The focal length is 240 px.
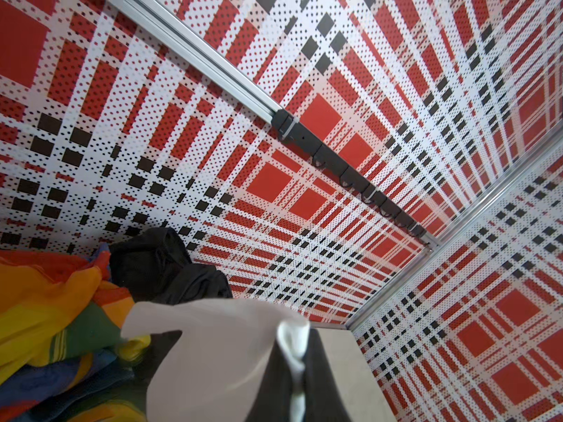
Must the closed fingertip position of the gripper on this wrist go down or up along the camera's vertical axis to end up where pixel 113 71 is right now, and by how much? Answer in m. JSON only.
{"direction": "up", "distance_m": 0.210}

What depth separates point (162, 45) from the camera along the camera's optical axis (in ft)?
0.979

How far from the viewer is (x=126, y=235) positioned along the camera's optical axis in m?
0.457

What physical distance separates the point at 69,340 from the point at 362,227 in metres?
0.602

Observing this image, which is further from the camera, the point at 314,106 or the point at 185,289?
the point at 314,106

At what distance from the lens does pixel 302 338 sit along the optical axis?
8.4 cm

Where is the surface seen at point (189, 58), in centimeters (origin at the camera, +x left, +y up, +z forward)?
(10.7, 16.7, 28.5)

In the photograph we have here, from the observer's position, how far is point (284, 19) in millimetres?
315

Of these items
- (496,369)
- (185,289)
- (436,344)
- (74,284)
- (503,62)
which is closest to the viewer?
(74,284)

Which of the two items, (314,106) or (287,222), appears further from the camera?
(287,222)

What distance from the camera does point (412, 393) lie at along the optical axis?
74.8 cm

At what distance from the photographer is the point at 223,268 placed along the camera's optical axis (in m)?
0.600

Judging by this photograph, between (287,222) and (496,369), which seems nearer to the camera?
(287,222)

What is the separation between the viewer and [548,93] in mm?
562

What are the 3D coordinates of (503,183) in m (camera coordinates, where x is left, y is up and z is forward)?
(-0.712, 0.084, 0.715)

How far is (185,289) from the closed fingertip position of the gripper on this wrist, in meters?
0.294

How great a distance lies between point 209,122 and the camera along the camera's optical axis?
371 millimetres

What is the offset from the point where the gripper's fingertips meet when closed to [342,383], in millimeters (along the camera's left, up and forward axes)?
(-175, -421, 594)

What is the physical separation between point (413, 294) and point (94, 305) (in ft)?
2.979

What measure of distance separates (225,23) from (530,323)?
0.945m

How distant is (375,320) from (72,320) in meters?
0.921

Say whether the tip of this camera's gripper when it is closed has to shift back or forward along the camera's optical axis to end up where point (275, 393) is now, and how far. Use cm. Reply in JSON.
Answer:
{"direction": "back", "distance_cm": 3.1}

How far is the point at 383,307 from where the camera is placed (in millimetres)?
903

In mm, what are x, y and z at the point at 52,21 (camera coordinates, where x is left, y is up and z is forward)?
(239, 187, 264)

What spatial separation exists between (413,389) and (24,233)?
1.033 meters

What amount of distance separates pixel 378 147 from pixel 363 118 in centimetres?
8.3

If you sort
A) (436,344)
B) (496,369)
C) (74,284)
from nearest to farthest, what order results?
(74,284)
(496,369)
(436,344)
